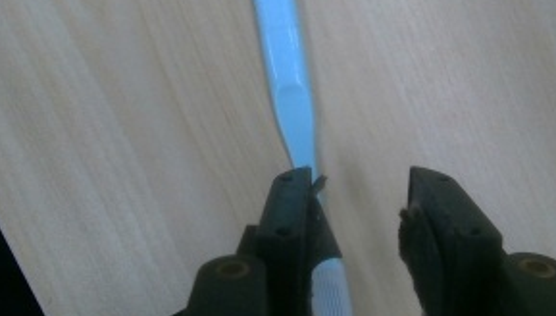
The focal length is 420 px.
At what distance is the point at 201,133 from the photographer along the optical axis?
145 millimetres

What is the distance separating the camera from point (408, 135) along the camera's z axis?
13.8 centimetres

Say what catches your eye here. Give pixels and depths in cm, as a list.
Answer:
- blue toothbrush (295, 106): 13.9 cm

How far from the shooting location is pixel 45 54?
0.148 m

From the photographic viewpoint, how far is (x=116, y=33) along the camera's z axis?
0.145m

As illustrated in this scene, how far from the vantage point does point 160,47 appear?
0.473ft

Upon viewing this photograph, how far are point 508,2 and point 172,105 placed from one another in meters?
0.117

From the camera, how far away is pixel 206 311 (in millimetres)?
61

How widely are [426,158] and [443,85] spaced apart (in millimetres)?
25

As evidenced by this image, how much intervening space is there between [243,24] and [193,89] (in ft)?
0.089

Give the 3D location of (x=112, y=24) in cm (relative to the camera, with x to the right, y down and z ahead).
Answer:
(-5.4, -4.4, 14.5)

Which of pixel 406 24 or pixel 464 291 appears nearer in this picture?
pixel 464 291

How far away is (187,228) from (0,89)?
0.253 feet

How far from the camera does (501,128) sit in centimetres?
13.5

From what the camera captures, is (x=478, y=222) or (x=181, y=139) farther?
(x=181, y=139)

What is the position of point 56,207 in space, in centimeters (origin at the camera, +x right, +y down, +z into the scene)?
(-7.6, 1.7, 15.2)

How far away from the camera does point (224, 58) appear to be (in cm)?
14.2

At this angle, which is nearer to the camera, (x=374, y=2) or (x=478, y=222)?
(x=478, y=222)
